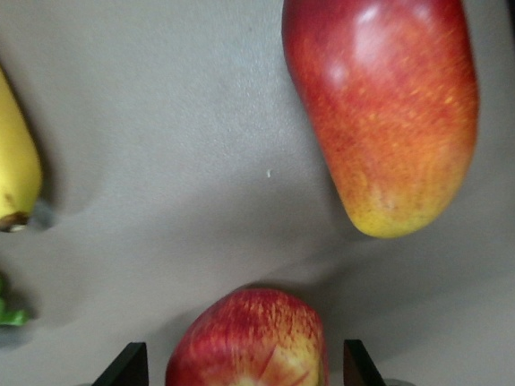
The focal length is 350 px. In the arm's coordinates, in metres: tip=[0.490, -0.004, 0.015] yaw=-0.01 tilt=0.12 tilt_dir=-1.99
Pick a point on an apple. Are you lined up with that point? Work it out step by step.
Apple: at (246, 363)
Going straight down, the gripper lands at: (247, 350)
Gap right in the picture ≈ 0.005 m
Gap up in the picture ≈ 0.017 m, after correcting for the viewing angle (in raw pixels, the point is below the landing spot)
Picture right, in the arm's axes = (cos(yaw), sin(yaw)) = (cos(-0.01), sin(-0.01)) = (1.000, -0.010)
Picture up, in the arm's axes = (-sin(yaw), cos(yaw)) = (0.010, 1.000)
Move = gap right × picture right + gap up × picture up = 0.005 × (1.000, -0.010) + 0.017 × (0.010, 1.000) = (0.005, 0.017) m
Target = tip + move = (0.490, -0.004) + (0.005, 0.017) = (0.495, 0.013) m
Length of the move = √(0.005² + 0.017²) = 0.018 m
Lined up (within 0.02 m)? 0.018 < 0.02, so yes
